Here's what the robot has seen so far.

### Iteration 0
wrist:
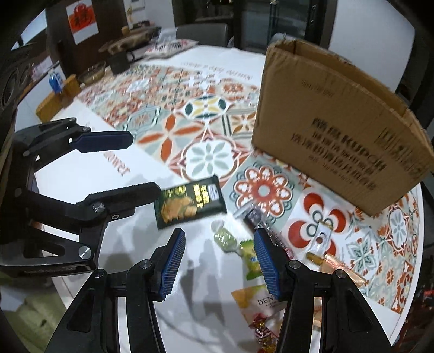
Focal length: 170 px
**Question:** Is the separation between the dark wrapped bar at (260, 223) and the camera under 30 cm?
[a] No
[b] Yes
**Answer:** b


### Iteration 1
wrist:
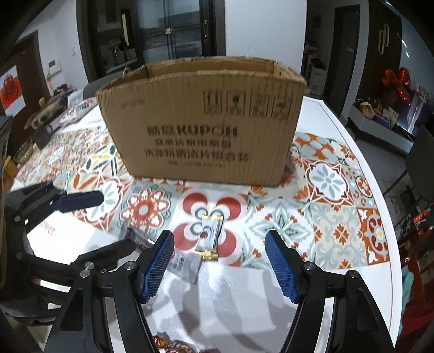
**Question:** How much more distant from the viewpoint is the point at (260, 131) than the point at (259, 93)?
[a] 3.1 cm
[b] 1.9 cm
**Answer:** a

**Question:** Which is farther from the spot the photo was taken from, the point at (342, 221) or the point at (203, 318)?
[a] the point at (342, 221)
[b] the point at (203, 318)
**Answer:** a

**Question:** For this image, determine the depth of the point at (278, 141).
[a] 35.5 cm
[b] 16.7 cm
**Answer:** b

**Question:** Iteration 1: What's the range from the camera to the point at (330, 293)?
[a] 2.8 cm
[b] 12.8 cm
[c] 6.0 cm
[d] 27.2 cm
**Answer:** c


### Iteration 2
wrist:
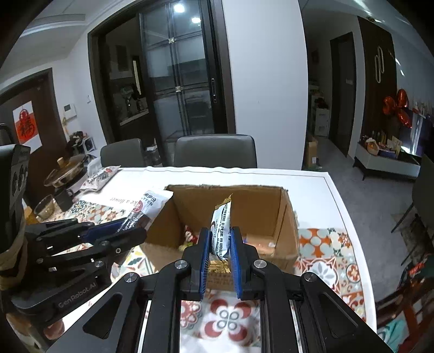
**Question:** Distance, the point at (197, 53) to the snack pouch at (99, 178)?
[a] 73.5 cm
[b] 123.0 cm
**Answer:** b

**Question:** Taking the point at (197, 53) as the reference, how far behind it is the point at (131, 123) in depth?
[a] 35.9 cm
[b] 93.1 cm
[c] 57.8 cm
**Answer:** b

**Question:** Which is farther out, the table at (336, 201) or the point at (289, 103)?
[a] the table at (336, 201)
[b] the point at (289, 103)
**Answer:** b

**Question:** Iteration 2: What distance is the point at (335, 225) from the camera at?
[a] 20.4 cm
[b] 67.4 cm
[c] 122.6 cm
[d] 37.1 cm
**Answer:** d


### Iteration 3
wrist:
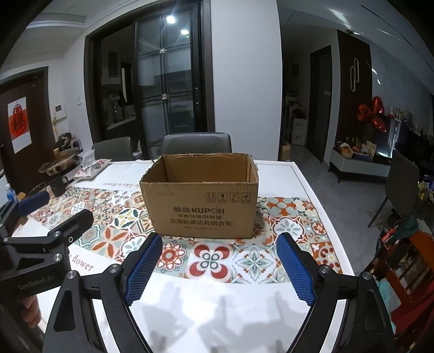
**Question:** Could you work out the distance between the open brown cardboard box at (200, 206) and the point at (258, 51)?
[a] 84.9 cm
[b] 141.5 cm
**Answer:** b

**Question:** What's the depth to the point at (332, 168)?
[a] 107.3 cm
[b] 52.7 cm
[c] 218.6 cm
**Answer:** c

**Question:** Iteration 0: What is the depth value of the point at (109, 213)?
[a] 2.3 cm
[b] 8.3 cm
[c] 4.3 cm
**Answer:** b

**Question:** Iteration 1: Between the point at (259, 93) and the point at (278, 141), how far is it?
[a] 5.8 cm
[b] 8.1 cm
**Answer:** a

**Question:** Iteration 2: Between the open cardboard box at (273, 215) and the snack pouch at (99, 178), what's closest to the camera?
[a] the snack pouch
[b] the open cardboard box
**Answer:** b

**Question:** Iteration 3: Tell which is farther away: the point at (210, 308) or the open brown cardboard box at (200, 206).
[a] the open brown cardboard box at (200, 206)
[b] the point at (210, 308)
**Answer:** a

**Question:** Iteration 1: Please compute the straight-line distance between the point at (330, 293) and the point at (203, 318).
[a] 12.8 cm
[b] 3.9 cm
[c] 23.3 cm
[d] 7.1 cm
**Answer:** a

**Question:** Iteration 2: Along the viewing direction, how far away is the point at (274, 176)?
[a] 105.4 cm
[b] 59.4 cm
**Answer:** b

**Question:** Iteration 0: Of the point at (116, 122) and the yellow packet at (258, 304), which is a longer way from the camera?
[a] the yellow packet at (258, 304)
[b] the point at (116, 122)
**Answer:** b

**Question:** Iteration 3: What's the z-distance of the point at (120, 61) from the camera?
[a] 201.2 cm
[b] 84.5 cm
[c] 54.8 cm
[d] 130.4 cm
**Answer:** a

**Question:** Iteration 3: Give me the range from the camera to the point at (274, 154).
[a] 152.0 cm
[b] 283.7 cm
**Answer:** a

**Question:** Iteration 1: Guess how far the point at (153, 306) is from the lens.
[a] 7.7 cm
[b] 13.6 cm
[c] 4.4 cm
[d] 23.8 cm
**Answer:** b

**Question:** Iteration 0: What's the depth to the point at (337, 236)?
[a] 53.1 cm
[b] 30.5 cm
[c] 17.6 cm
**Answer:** c

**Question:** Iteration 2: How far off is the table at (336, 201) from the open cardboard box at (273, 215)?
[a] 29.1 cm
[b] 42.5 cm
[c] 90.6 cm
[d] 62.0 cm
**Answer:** a

